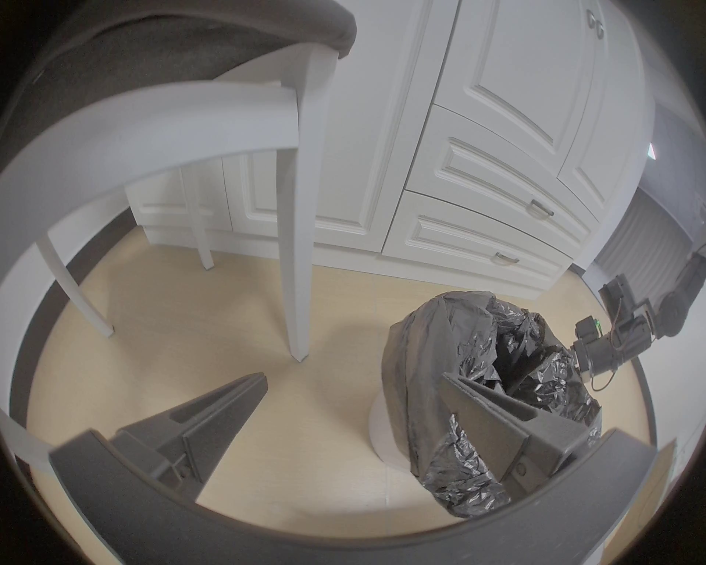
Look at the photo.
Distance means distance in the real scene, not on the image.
Operator: distance between pixel (197,274) and pixel (334,217)?
Robot: Straight line: 40.7 centimetres.
Operator: distance between pixel (351,159) and pixel (491,133)?
Robot: Straight line: 30.1 centimetres.
Operator: distance between pixel (287,346) and pixel (230,198)?
Robot: Straight line: 36.8 centimetres.
Operator: Quick one: depth of pixel (446,224)?
Robot: About 43.8 centimetres.
Operator: Could you estimate how far pixel (197,274) is from the camera?
Robot: Approximately 43.7 centimetres.
